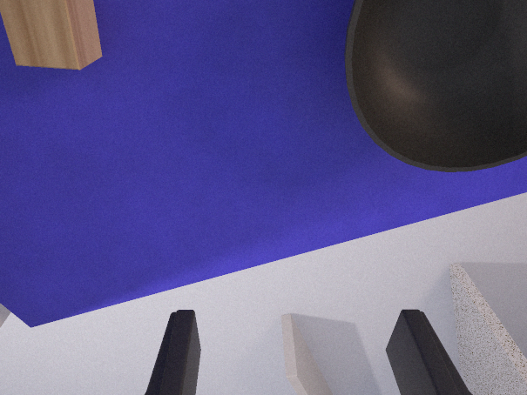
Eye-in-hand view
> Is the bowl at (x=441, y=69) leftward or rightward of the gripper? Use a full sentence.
For alignment with the bowl at (x=441, y=69), the direction of travel is right.
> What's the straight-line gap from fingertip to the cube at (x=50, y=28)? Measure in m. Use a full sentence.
The distance from the fingertips to the cube at (x=50, y=28) is 0.181 m.
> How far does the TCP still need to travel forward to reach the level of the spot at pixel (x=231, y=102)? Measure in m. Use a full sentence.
Moving straight along its axis, the tool tip reaches the level of the spot at pixel (x=231, y=102) after 0.154 m.
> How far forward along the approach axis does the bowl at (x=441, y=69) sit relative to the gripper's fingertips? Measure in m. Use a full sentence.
Depth-wise, along the approach, the bowl at (x=441, y=69) lies in front of the fingers by 0.150 m.
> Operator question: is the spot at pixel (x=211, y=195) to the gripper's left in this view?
Yes.
